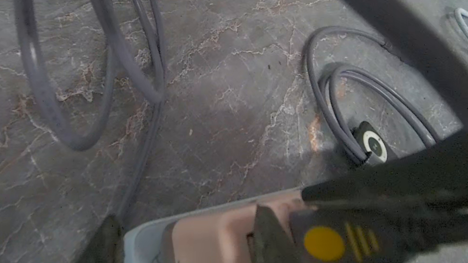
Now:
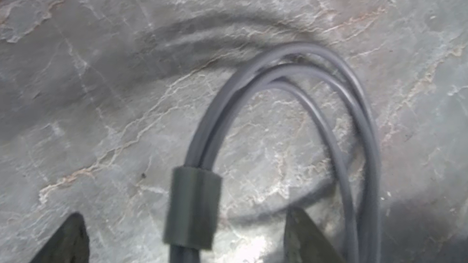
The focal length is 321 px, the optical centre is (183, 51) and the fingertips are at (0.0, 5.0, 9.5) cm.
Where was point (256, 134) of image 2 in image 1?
[63, 45]
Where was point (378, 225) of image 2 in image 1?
[179, 137]
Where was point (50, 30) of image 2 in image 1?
out of view
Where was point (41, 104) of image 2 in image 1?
out of view
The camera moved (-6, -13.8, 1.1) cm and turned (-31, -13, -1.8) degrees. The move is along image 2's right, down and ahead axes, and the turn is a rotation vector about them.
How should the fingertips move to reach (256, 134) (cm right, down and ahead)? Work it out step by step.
Same point in image 1: (63, 45)
Lens distortion: small
With the camera's turn undone = (63, 45) rotated by (31, 13, 1.8) degrees = (132, -147)
Shift in y = -147 - 134 = -281 px
Pixels from centre = -147 - 51 = -198 px
Depth = (focal length × move down - pixels from centre × move ahead) / shift = (321 × (-13.8) - (-198) × 1.1) / (-281) = (-4429.8 - (-217.8)) / (-281) = -4212 / (-281) = 15.0 cm
Right of the camera ≈ 3.4 cm
Down from the camera ≈ 3.6 cm
Offset = (right, down, depth) - fingertips = (3.4, 3.6, 15.0) - (0.0, 5.0, 9.5) = (3.4, -1.4, 5.5) cm
Would the fingertips close on that exact spot? no
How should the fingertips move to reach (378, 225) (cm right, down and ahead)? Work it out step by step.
Same point in image 1: (179, 137)
Lens distortion: small
With the camera's turn undone = (179, 137) rotated by (31, 13, 1.8) degrees = (255, -41)
Shift in y = -41 - 225 = -266 px
Pixels from centre = -41 - 51 = -92 px
Depth = (focal length × move down - pixels from centre × move ahead) / shift = (321 × (-13.8) - (-92) × 1.1) / (-266) = (-4429.8 - (-101.2)) / (-266) = -4328.6 / (-266) = 16.3 cm
Right of the camera ≈ 9.9 cm
Down from the camera ≈ 8.3 cm
Offset = (right, down, depth) - fingertips = (9.9, 8.3, 16.3) - (0.0, 5.0, 9.5) = (9.9, 3.3, 6.8) cm
Would the fingertips close on that exact spot? no
